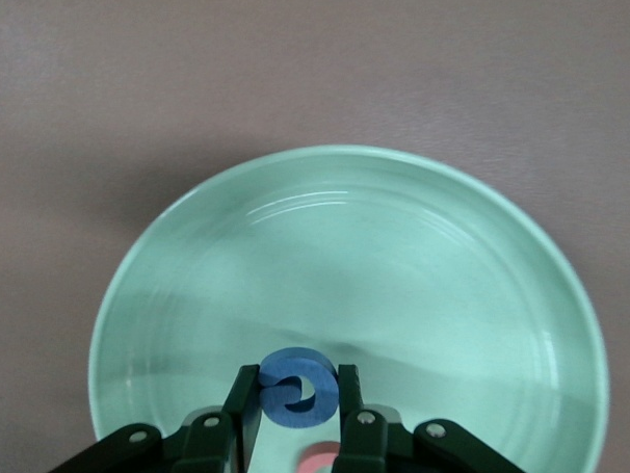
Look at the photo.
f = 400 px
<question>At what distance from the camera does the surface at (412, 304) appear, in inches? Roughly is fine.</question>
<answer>7 in</answer>
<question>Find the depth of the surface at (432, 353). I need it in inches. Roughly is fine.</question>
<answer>7 in</answer>
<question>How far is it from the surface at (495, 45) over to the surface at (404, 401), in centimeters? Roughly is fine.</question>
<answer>15 cm</answer>
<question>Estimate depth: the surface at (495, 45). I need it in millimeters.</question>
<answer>151 mm</answer>
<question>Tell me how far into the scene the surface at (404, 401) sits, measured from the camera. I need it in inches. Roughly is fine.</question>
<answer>7 in</answer>
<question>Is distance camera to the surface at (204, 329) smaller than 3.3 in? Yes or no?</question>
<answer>no</answer>
